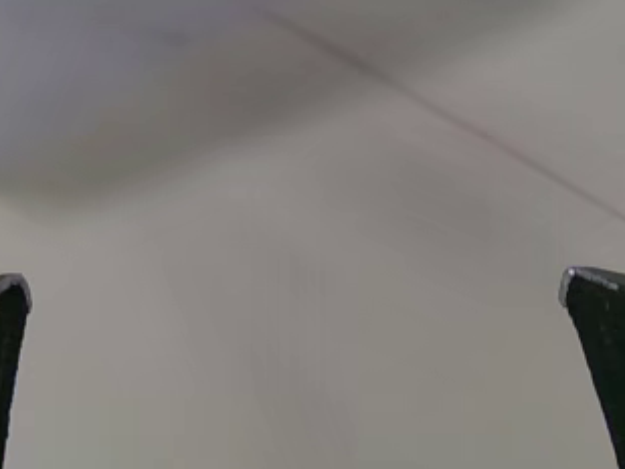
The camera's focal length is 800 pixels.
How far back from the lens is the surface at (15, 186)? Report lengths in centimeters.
24.6 centimetres
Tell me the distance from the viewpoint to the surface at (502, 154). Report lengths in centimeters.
25.3 centimetres
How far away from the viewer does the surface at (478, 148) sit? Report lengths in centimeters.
25.6 centimetres
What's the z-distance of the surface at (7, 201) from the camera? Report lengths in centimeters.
24.2 centimetres
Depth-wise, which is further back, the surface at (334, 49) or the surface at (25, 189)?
the surface at (334, 49)
